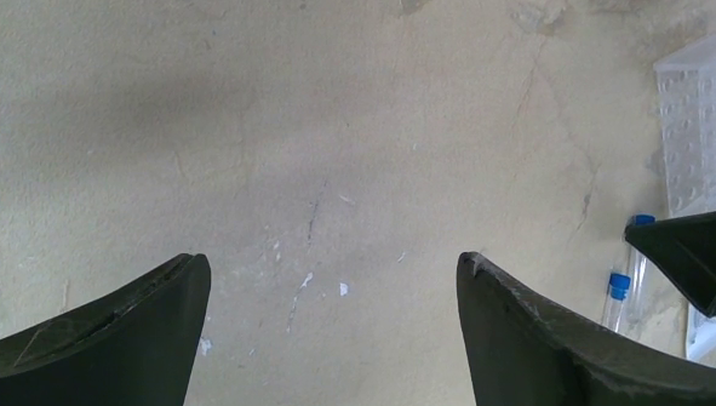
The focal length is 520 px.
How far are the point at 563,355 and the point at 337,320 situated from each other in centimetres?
19.7

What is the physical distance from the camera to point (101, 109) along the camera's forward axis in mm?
193

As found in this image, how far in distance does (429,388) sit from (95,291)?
19.4 centimetres

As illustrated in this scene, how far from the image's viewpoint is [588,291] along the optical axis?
37.2 cm

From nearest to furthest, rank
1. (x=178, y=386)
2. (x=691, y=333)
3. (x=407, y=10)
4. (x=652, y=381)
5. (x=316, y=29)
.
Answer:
(x=652, y=381)
(x=178, y=386)
(x=316, y=29)
(x=407, y=10)
(x=691, y=333)

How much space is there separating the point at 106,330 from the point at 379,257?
0.630ft

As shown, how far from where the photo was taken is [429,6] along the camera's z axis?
25.7 cm

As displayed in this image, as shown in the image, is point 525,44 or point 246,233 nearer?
point 246,233

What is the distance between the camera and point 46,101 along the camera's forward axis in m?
0.184

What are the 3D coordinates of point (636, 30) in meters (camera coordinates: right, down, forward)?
(0.188, -0.116, 0.343)

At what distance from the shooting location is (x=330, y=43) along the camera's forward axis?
234mm

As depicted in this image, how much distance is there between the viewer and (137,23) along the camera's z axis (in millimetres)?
193

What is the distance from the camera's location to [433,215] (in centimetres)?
28.5

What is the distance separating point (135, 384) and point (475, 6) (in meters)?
0.244

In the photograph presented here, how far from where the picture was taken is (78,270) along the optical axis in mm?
201

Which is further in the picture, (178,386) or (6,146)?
(6,146)

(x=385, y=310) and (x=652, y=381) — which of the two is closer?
(x=652, y=381)

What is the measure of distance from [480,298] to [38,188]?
0.162 meters

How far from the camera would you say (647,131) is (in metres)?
0.371

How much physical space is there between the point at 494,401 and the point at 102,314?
0.080 m

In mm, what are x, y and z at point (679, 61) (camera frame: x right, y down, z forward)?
(235, -104, 373)

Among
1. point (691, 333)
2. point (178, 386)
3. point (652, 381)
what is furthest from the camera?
point (691, 333)

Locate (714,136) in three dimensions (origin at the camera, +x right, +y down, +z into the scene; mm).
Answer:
(290, -54, 418)
